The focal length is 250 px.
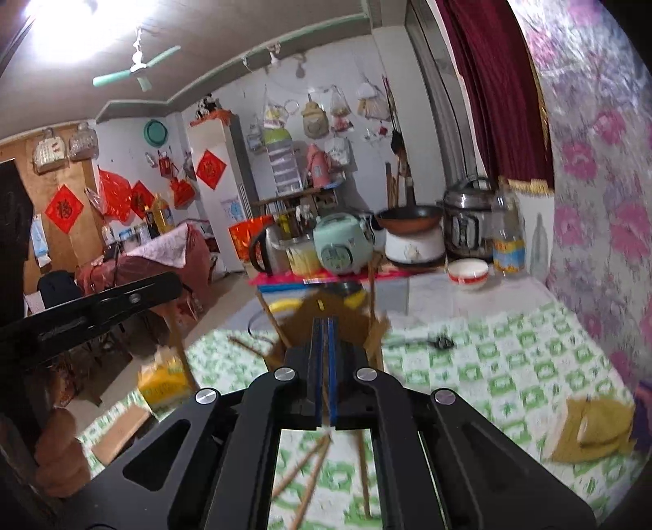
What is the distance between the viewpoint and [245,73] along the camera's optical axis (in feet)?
6.735

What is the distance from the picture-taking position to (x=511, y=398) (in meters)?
0.248

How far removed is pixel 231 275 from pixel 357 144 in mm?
1973

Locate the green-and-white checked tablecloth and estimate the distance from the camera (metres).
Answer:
[501, 367], 0.312 metres

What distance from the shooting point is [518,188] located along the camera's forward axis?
2.128 ft

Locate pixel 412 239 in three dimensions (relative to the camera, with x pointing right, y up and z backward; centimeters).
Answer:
(28.4, 7.4, -79.5)

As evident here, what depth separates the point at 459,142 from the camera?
182.3cm

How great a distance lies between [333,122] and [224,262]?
6.381ft

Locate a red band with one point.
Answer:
(468, 274)

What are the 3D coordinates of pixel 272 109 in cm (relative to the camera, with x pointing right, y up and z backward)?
(-55.1, 155.1, -219.2)

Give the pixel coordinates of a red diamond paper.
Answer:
(64, 208)

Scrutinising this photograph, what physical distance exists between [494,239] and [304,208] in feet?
5.381

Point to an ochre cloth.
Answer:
(591, 432)

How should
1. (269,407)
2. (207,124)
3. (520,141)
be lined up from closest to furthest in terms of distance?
(269,407)
(520,141)
(207,124)

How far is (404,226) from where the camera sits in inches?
30.58

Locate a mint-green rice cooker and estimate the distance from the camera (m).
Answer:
(342,249), 0.869 m

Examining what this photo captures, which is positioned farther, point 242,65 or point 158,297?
point 242,65

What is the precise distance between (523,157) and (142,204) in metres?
3.090

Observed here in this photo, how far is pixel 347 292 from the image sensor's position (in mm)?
703

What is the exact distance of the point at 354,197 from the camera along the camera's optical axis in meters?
2.407

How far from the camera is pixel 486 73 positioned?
0.578m

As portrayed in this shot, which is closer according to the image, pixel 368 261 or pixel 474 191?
pixel 474 191
